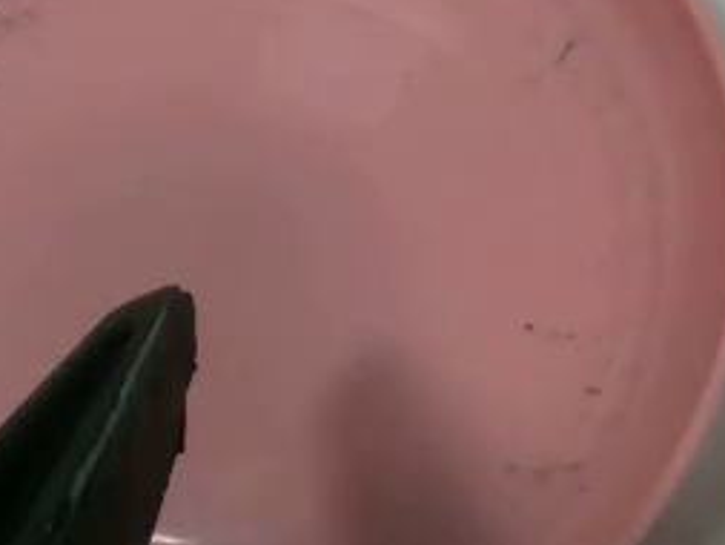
Q1. From where this photo was taken, how far away is pixel 517,139?
A1. 0.192 m

Q2. Please give distance of pixel 517,139 from pixel 365,391.
A2. 0.061 m

Q3. Pixel 717,288 — depth?
A3. 0.157 m

Q4. Pixel 293,534 — depth?
A4. 0.167 m

Q5. How far back from the lens is pixel 113,30?
A5. 0.222 m

Q6. distance camera pixel 187,58
A6. 0.216 m

